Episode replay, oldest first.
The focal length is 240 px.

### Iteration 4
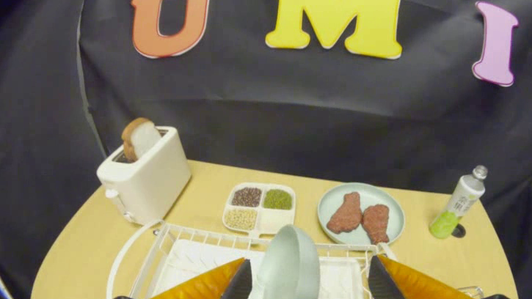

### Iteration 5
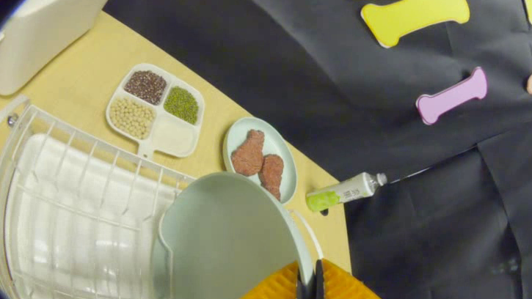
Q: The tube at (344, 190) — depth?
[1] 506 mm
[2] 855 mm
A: [1] 506 mm
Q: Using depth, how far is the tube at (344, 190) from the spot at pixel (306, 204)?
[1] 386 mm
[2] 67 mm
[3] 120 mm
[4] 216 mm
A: [3] 120 mm
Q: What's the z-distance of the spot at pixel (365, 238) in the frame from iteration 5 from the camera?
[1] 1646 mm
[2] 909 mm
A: [2] 909 mm
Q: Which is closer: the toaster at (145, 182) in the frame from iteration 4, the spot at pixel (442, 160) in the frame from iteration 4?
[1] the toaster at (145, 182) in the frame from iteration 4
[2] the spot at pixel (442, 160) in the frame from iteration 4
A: [1] the toaster at (145, 182) in the frame from iteration 4
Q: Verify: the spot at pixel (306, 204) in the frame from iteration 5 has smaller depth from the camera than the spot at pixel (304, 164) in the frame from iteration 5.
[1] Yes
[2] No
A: [1] Yes
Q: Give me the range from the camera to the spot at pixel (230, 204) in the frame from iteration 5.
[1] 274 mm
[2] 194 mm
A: [2] 194 mm
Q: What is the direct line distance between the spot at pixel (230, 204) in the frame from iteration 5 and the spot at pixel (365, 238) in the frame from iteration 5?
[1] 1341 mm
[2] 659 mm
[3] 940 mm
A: [3] 940 mm
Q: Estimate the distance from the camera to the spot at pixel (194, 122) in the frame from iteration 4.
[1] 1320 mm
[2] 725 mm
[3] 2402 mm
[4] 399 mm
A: [2] 725 mm
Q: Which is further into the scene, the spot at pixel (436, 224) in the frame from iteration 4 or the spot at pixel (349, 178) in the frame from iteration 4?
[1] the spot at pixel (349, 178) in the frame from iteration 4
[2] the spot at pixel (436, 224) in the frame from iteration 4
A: [1] the spot at pixel (349, 178) in the frame from iteration 4
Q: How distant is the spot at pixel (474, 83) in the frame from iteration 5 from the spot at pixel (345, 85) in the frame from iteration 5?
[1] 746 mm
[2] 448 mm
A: [2] 448 mm
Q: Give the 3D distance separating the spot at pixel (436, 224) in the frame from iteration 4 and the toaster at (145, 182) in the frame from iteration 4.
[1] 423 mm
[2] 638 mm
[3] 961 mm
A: [2] 638 mm
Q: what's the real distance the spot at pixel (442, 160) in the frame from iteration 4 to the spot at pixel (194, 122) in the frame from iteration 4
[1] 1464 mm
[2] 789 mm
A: [2] 789 mm
